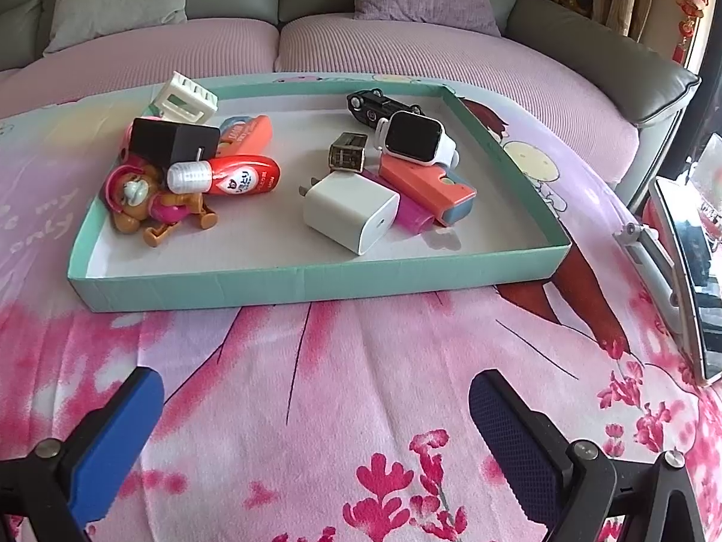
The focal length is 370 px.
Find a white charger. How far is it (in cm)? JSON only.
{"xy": [348, 209], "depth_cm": 20.0}
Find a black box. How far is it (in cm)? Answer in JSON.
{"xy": [171, 139], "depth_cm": 20.4}
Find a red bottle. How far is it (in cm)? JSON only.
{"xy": [234, 179], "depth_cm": 22.0}
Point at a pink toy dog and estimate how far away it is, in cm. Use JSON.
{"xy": [145, 205], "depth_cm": 21.3}
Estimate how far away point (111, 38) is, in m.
0.650
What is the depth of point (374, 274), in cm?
18.0
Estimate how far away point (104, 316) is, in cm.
18.3
